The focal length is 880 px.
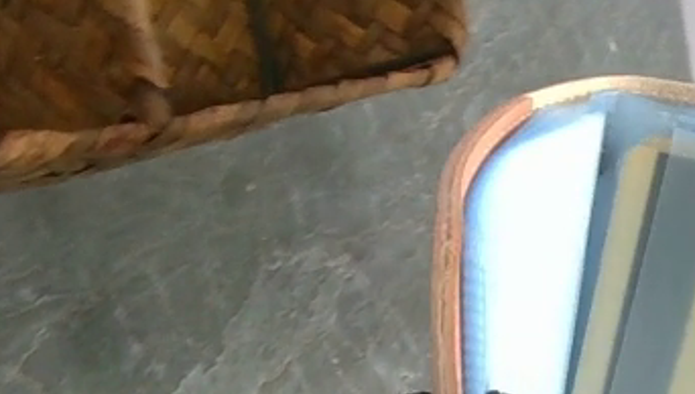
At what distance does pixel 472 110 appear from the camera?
39.2cm

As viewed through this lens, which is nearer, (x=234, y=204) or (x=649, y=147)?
(x=649, y=147)

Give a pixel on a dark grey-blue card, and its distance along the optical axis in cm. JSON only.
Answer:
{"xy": [673, 321], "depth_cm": 15.8}

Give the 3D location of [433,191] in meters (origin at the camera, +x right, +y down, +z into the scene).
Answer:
(0.036, -0.002, 0.359)

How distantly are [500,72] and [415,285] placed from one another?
0.127 m

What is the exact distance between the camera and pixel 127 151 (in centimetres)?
16.0

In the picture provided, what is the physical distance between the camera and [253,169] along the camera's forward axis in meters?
0.287

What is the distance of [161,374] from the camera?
0.818 ft

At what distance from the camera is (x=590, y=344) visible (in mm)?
165

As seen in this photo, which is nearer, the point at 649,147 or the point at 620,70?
the point at 649,147

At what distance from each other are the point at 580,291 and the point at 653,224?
0.77 inches

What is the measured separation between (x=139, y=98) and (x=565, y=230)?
7.9 cm

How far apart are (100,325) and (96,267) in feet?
0.050

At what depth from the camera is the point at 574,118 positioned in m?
0.152

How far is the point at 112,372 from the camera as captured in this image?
238mm

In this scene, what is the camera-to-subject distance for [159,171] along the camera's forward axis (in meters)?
0.259

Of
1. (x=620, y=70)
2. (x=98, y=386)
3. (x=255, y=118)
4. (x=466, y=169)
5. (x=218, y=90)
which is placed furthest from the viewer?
(x=620, y=70)

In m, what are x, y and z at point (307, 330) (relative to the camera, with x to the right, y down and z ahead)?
(-0.012, 0.045, 0.294)
